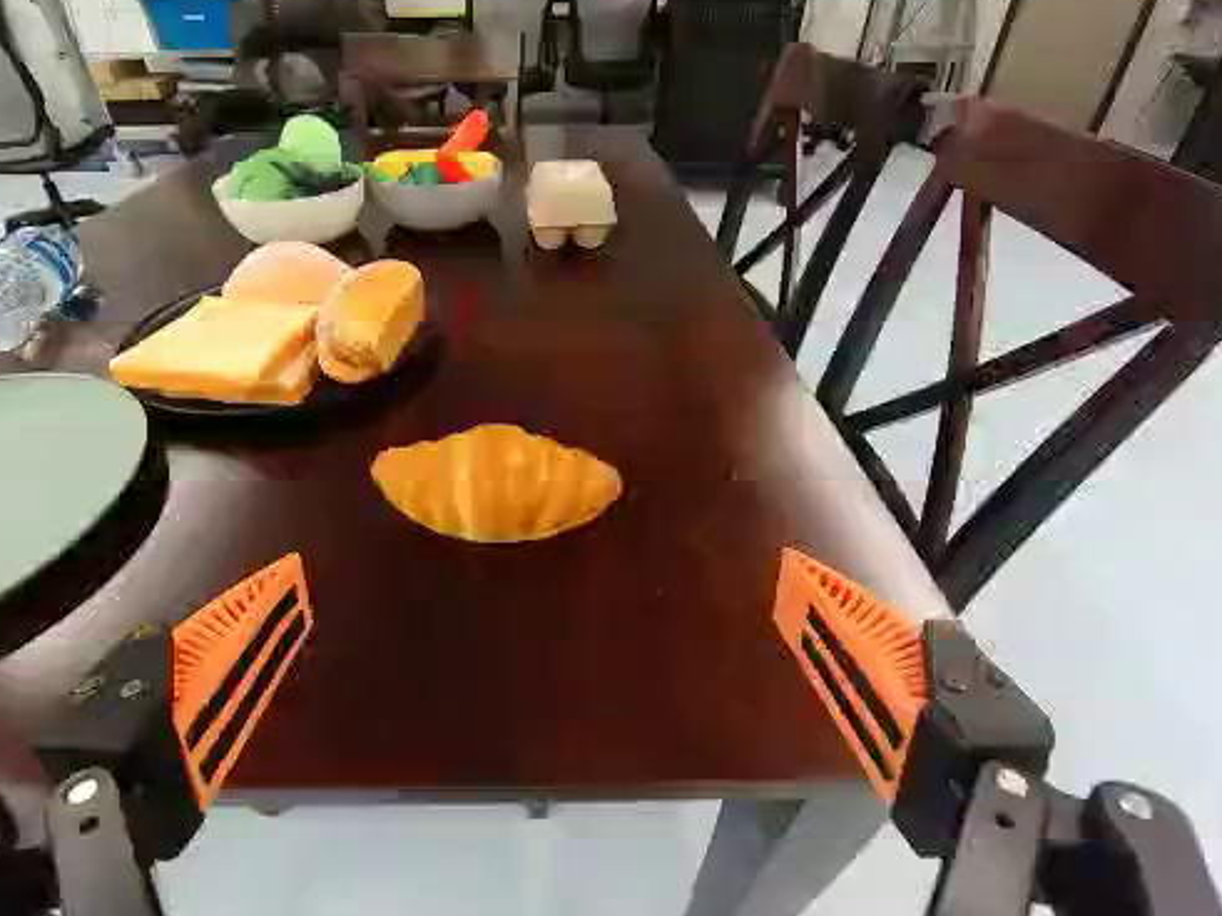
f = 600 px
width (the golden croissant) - 6.5 cm
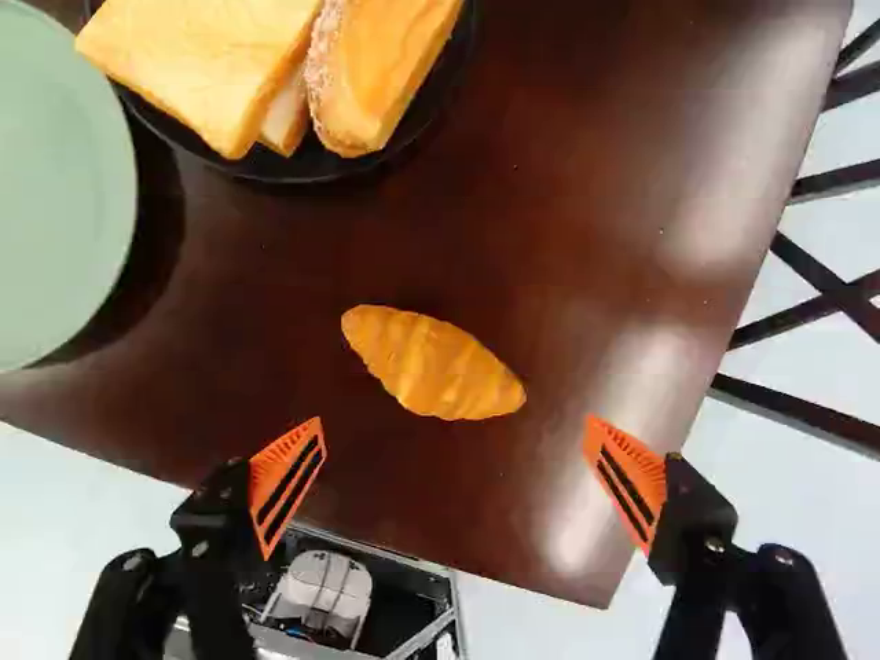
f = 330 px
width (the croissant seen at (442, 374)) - 6.3 cm
